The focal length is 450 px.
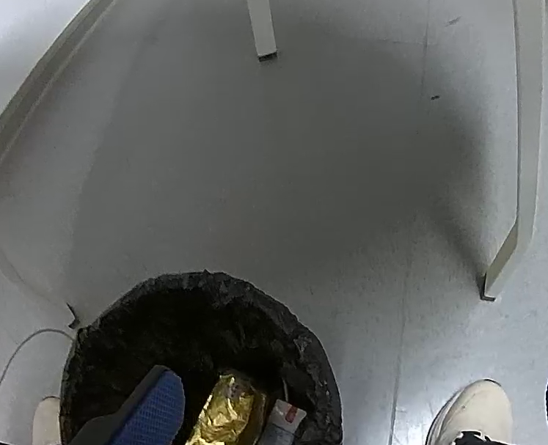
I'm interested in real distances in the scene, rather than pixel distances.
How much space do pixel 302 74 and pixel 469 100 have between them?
332mm

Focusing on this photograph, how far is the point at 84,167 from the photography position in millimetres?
848

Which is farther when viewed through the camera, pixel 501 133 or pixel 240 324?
pixel 501 133

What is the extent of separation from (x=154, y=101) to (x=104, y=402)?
2.183ft

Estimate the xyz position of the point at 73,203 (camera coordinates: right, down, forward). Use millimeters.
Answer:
(-385, -40, 804)

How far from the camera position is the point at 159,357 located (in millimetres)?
448

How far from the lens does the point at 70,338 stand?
661mm

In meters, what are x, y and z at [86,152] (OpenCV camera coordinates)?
(-0.391, -0.144, 0.869)

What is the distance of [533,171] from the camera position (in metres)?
0.34

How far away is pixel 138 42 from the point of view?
1047mm

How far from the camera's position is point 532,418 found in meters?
0.48

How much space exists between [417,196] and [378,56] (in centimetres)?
36.0

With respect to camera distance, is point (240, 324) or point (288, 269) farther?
point (288, 269)

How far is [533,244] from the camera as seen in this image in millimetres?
607

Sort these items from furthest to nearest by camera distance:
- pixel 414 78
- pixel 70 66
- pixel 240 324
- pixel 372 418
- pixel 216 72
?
pixel 70 66 → pixel 216 72 → pixel 414 78 → pixel 372 418 → pixel 240 324

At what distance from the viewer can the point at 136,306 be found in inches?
15.74

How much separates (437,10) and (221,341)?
35.75 inches

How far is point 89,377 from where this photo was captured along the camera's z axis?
384 millimetres

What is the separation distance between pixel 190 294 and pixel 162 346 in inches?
3.46

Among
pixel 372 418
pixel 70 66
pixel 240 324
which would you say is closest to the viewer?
pixel 240 324

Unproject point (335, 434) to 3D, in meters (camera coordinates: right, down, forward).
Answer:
(0.041, 0.158, 0.310)

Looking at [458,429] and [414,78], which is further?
[414,78]

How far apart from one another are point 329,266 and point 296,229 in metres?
0.08
